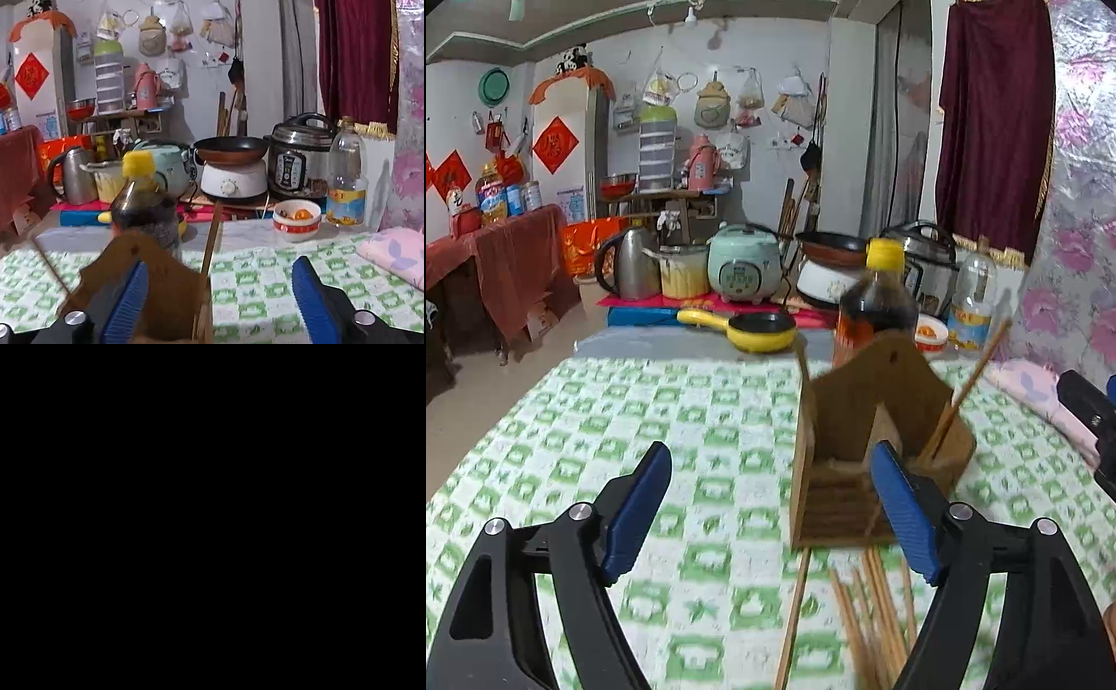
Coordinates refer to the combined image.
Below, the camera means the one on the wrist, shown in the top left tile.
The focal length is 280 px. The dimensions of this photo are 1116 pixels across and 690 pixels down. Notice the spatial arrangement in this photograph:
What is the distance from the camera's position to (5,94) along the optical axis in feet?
7.307

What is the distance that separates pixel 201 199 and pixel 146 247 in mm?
700

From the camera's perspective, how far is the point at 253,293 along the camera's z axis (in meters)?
0.438

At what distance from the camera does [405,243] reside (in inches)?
16.67

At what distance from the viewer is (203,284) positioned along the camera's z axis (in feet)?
0.805

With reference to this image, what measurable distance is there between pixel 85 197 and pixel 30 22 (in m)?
2.103

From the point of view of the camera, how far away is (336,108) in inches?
36.91

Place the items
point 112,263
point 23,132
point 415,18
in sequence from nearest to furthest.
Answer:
point 112,263
point 415,18
point 23,132

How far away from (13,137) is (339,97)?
78.75 inches

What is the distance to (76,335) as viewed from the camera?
71mm

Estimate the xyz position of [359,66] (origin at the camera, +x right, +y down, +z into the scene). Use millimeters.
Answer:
(460, -341, 746)

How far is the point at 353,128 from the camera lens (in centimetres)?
61.7

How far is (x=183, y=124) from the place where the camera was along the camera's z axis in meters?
2.456

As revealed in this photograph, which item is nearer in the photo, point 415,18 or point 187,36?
point 415,18

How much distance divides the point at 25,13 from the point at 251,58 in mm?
2500

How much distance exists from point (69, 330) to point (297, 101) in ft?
7.505

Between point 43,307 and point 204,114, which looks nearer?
point 43,307

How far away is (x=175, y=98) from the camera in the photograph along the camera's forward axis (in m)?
2.378

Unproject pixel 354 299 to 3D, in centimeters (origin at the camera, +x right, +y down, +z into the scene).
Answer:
(23.4, 20.7, 37.8)

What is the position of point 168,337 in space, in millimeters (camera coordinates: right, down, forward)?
(-49, 179, 260)

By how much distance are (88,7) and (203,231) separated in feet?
8.418

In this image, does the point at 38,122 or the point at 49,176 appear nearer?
the point at 49,176

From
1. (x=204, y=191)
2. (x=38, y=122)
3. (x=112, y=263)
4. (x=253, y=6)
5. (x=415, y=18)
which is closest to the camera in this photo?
(x=112, y=263)
